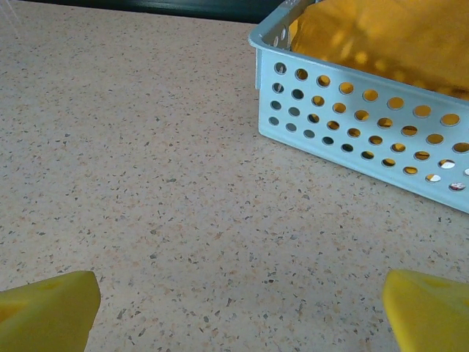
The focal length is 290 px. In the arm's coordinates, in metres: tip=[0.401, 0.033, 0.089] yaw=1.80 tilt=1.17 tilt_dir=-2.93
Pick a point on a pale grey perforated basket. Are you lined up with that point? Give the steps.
Pale grey perforated basket: at (419, 154)
Spot straight below the gripper: (234, 339)
Gap right in the picture ≈ 0.121 m
Gap up in the picture ≈ 0.102 m
Picture right, in the arm's axes = (cos(yaw), sin(yaw)) = (cos(1.80), sin(1.80)) = (-0.227, 0.974)
Picture up, in the arm's axes = (-sin(yaw), cos(yaw)) = (-0.974, -0.227)
Move = gap right × picture right + gap up × picture up = 0.121 × (-0.227, 0.974) + 0.102 × (-0.974, -0.227) = (-0.127, 0.095) m
Goal = tip + move = (0.401, 0.033) + (-0.127, 0.095) = (0.274, 0.128) m
Length of the move = √((-0.127)² + 0.095²) = 0.159 m
Lined up (within 0.02 m)? 0.159 ≥ 0.02, so no
